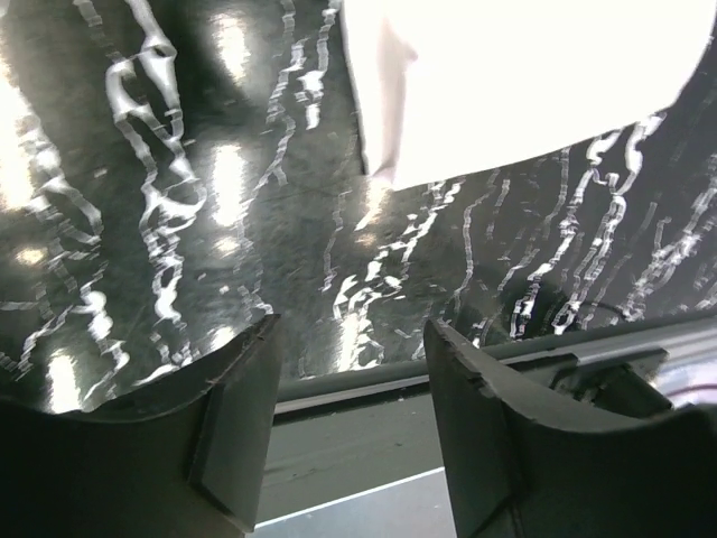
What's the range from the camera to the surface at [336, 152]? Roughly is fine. 9 inches
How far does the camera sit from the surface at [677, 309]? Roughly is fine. 20 inches
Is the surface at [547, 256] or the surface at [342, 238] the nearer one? the surface at [342, 238]
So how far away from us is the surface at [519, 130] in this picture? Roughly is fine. 9 inches
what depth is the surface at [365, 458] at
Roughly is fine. 15 inches
